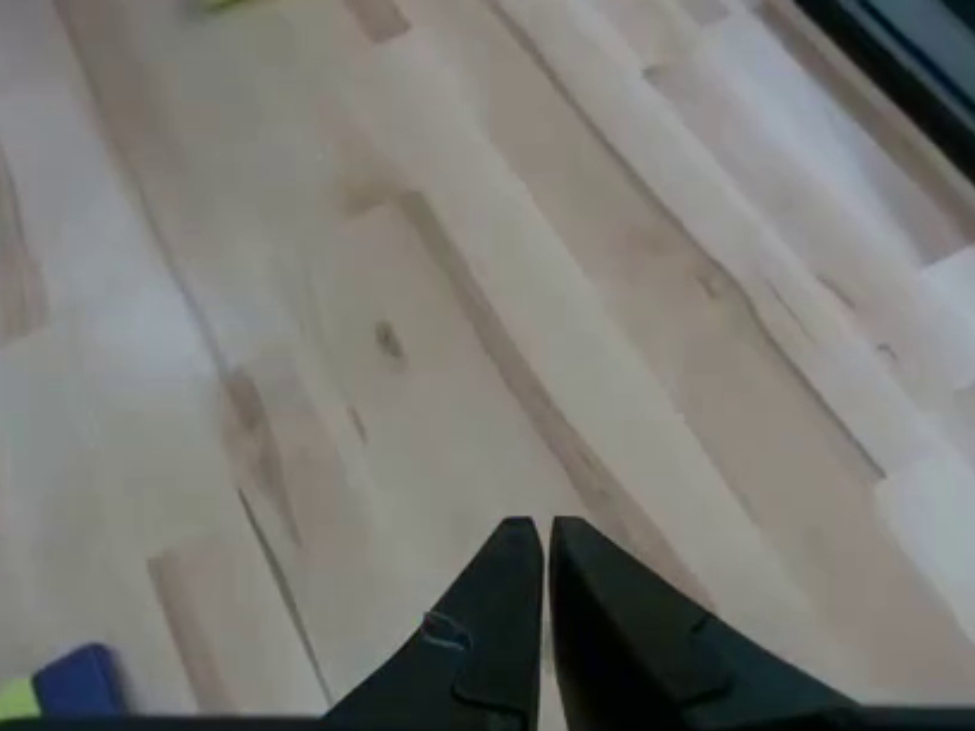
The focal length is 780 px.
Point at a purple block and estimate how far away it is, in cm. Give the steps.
Position in the image: (75, 682)
Edges: (36, 698), (115, 677)
Span in pixels = √((115 - 36)² + (698 - 677)²) = 82 px
Physical span ≈ 2.8 cm
Depth = focal length × physical span / span in pixels = 780 × 2.8 / 82 = 26.6 cm
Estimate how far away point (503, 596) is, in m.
0.079
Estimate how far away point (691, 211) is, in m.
0.362
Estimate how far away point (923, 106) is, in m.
0.371
